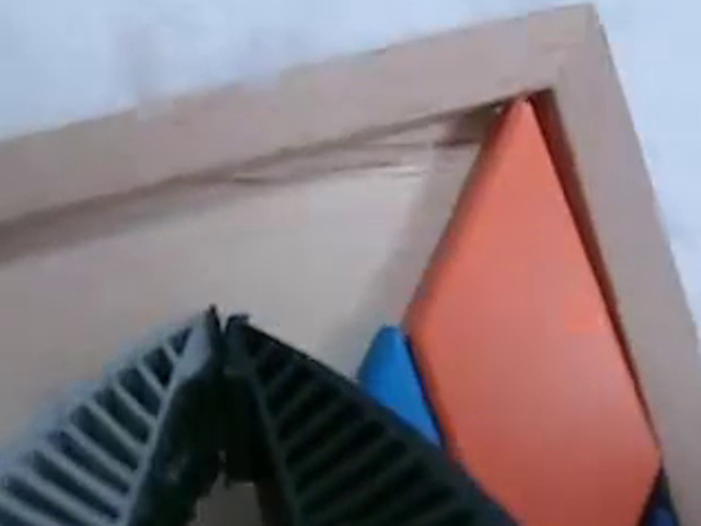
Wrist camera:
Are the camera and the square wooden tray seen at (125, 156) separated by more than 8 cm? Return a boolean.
true
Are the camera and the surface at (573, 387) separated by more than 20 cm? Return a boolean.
false
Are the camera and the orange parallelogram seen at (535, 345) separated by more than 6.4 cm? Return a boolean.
true
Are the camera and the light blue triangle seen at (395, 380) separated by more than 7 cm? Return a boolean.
true
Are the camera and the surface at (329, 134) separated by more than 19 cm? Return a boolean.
false
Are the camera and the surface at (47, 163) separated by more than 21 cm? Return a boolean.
false
